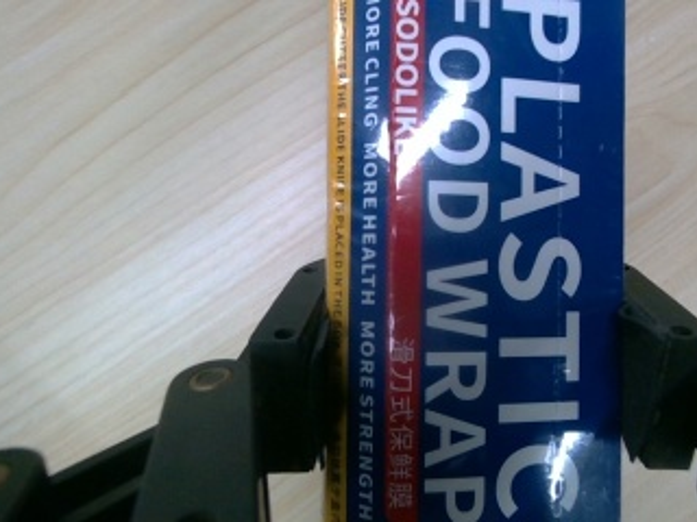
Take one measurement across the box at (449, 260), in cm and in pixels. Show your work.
Physical size ≈ 5.2 cm
Endpoints: (327, 259), (621, 262)
Size in the image = √((621 − 327)² + (262 − 259)²) = 294 px
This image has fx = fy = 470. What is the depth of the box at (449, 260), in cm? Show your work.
Distance from the camera = focal length × physical size / size in the image = 470 × 5.2 / 294 = 8.3 cm
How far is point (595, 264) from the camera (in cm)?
8.4
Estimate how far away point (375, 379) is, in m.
0.079
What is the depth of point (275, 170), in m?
0.172
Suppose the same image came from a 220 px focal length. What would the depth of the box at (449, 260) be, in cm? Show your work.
Distance from the camera = focal length × physical size / size in the image = 220 × 5.2 / 294 = 3.9 cm
